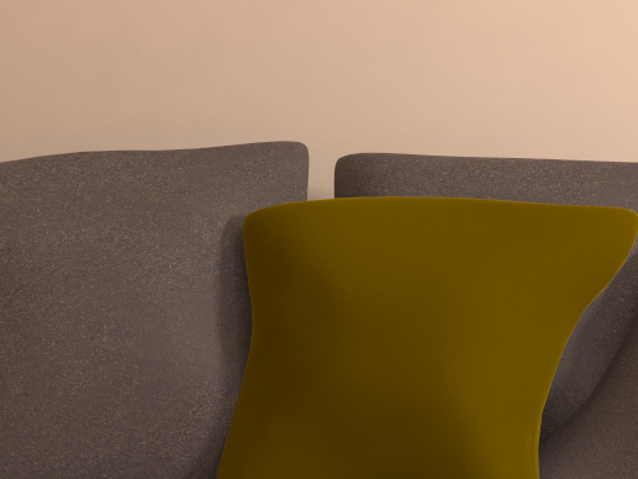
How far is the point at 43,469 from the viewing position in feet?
5.94

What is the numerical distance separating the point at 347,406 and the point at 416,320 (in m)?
0.17

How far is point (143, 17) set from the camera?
2363 mm

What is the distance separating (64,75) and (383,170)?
76 cm

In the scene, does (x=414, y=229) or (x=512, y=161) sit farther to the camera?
(x=512, y=161)

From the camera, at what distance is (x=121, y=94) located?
2.40 metres

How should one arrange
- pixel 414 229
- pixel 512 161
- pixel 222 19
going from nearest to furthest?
1. pixel 414 229
2. pixel 512 161
3. pixel 222 19

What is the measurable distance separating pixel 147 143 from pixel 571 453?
3.97 feet

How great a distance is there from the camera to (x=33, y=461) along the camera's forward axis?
1.81 m

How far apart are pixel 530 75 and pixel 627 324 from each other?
32.8 inches

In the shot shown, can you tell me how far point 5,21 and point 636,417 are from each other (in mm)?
1523

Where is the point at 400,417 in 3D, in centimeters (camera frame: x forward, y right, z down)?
(161, 12, 26)

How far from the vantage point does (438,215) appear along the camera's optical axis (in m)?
1.78

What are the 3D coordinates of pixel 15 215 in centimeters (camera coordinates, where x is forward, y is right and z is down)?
(187, -52, -4)

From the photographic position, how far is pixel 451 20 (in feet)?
8.00

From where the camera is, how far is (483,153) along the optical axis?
99.5 inches

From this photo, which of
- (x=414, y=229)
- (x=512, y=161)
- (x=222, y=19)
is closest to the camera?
(x=414, y=229)

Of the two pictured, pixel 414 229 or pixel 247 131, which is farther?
pixel 247 131

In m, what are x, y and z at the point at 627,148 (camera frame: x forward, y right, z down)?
(2.56, 0.71, -0.21)

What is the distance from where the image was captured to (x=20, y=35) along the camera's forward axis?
2343 mm

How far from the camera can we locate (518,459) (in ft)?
5.27

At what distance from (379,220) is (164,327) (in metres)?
0.40

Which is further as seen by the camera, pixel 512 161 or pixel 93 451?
pixel 512 161
